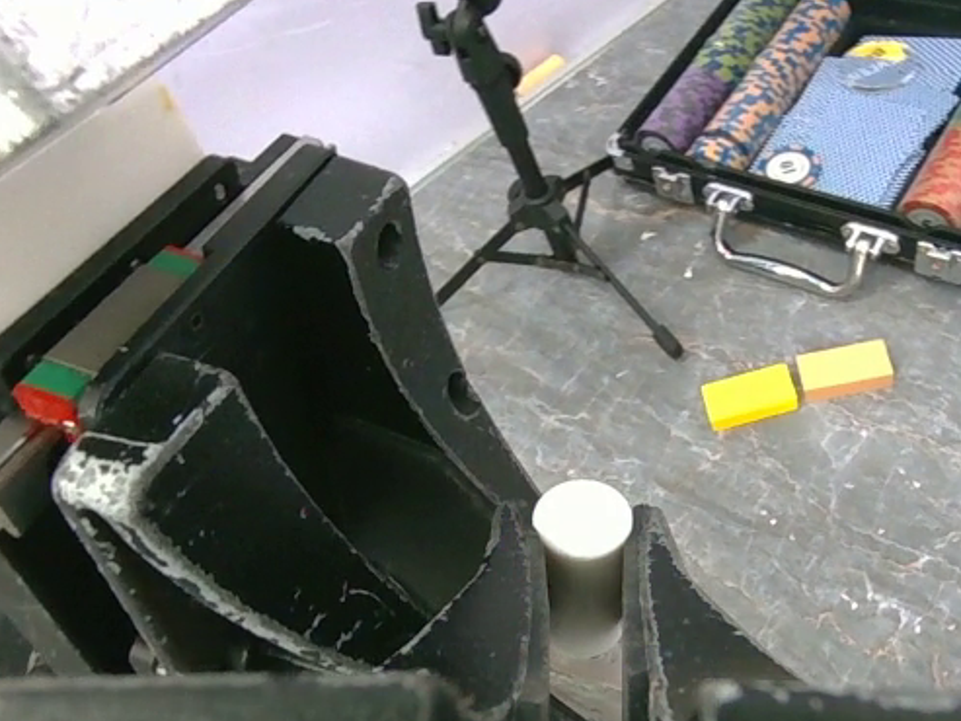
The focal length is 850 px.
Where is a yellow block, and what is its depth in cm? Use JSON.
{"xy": [753, 396], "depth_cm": 48.1}
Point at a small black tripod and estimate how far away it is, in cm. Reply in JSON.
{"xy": [459, 36], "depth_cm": 41.9}
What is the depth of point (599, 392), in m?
0.522
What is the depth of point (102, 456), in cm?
9.3
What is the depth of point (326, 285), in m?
0.127
